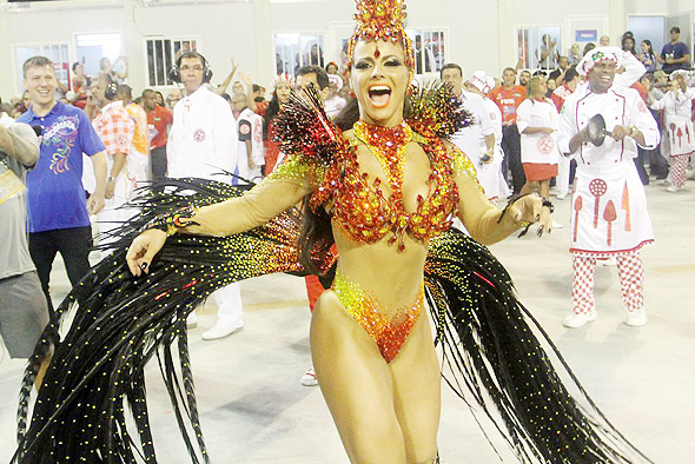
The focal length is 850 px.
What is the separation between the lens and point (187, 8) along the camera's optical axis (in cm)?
1866

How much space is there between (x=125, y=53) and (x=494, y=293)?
17131mm

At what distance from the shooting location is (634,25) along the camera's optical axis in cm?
1989

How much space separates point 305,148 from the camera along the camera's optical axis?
107 inches

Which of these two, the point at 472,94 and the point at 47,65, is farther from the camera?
the point at 472,94

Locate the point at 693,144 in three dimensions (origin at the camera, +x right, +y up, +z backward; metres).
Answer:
(5.25, 1.33, -12.76)

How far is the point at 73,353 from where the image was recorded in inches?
111

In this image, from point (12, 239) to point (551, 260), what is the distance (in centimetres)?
561

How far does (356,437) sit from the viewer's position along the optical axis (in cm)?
253

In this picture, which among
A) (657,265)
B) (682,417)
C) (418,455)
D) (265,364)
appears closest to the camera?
(418,455)

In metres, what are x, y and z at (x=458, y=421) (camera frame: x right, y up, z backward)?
(0.58, -0.99, -4.44)

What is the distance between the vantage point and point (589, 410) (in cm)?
453

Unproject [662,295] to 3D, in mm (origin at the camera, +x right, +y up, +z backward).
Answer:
(2523, -505, -6754)

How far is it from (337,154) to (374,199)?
193 mm

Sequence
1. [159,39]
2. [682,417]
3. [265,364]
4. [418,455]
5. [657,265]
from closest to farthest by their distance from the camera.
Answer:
[418,455], [682,417], [265,364], [657,265], [159,39]

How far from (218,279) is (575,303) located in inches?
145

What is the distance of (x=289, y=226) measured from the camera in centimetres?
311

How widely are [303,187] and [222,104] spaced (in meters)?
3.34

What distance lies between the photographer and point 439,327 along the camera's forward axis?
3.15 metres

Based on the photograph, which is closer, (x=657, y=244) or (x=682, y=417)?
(x=682, y=417)

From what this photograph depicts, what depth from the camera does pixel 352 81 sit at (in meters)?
2.84

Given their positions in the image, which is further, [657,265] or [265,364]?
[657,265]

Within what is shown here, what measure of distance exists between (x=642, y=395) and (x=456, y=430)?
1.12 meters
